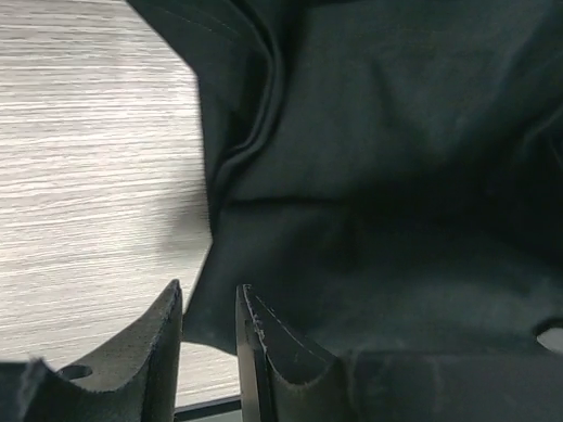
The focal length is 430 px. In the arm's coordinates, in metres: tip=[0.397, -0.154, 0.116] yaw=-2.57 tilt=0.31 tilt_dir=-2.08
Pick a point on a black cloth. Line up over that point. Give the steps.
Black cloth: pixel (385, 107)
Going straight down, the gripper lands at: (159, 144)
Gap right in the image ≈ 0.122 m
Gap up in the image ≈ 0.012 m
Image right, in the arm's axes = (cos(yaw), sin(yaw)) = (cos(-2.57), sin(-2.57)) = (-0.841, -0.541)
Image up, in the arm's axes = (-sin(yaw), cos(yaw)) = (0.541, -0.841)
Move = gap right * image right + gap up * image up = 0.122 * (-0.841, -0.541) + 0.012 * (0.541, -0.841) = (-0.096, -0.076) m
New position = tip + move = (0.397, -0.154) + (-0.096, -0.076) = (0.301, -0.230) m
Length of the move = sqrt((-0.096)^2 + (-0.076)^2) = 0.122 m
Lined up to begin with (within 0.02 m)? 0.122 >= 0.02, so no
